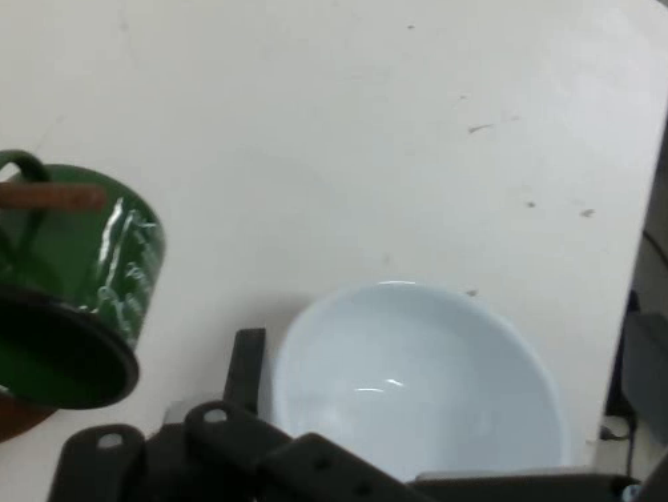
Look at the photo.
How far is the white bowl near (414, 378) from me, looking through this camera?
43.9 centimetres
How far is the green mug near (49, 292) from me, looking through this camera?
30.8 centimetres
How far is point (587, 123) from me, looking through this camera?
67.7 centimetres
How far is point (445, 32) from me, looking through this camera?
66.6 centimetres
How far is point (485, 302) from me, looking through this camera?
55.2 centimetres
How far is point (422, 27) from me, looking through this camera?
65.9 centimetres
